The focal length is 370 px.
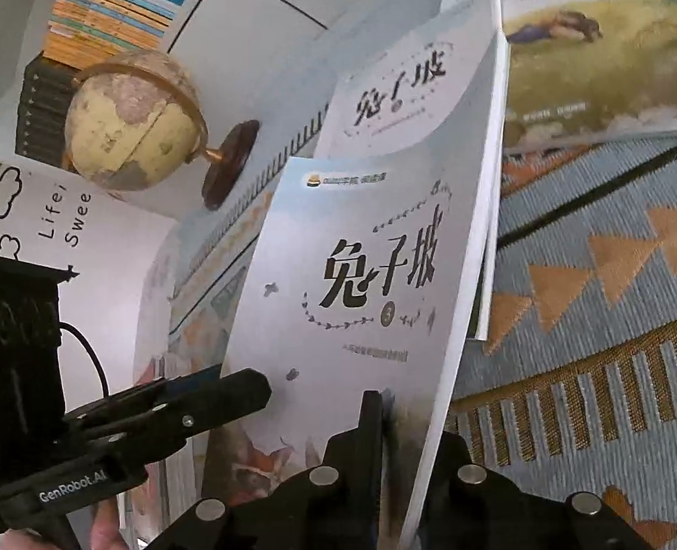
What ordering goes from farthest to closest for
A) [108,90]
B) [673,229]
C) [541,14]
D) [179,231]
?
[179,231]
[108,90]
[541,14]
[673,229]

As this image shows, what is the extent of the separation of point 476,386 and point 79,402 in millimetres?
1762

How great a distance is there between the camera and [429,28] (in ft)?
0.720

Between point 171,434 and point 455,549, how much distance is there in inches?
4.37

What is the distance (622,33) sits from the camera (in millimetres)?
107

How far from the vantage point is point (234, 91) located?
1.645 ft

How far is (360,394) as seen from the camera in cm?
14.0

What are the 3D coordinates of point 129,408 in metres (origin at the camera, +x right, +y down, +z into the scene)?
(-0.117, 0.068, 0.169)

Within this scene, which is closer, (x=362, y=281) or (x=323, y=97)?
(x=362, y=281)

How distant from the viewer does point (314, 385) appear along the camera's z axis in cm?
16.0

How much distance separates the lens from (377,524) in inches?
2.63

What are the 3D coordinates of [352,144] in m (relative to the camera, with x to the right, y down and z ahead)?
(0.008, -0.092, 0.248)

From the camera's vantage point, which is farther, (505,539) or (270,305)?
(270,305)

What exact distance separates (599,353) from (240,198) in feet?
1.296

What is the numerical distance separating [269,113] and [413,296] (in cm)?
40.8

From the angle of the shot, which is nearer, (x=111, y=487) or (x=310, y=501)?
(x=310, y=501)

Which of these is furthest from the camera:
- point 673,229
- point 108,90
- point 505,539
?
point 108,90

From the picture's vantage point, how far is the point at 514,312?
131 millimetres

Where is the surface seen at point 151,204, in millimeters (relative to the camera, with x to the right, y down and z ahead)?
(-389, -151, 685)

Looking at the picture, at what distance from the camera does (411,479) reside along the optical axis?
82 millimetres

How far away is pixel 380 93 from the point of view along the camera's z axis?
9.49 inches

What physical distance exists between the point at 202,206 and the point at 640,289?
57.9 centimetres

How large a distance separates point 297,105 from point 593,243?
34.9 centimetres
